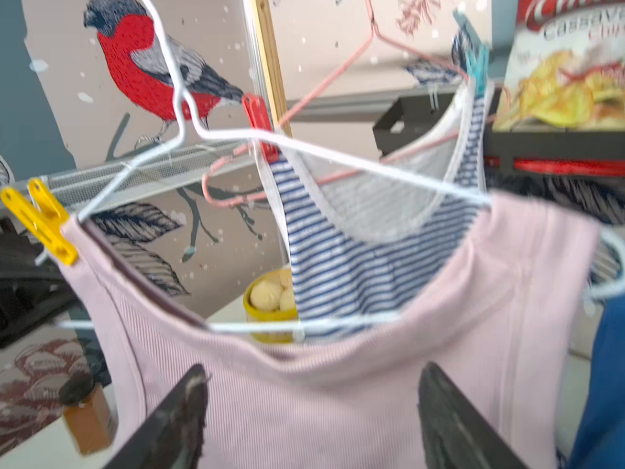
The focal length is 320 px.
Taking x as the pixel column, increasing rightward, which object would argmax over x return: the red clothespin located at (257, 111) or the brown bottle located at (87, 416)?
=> The red clothespin
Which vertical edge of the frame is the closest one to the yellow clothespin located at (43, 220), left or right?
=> Left
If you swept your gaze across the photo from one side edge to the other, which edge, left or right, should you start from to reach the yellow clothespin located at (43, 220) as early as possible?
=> Left
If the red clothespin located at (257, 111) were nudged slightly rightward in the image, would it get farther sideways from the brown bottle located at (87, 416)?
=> Yes
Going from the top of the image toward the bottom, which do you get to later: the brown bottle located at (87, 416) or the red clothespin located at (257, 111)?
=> The brown bottle
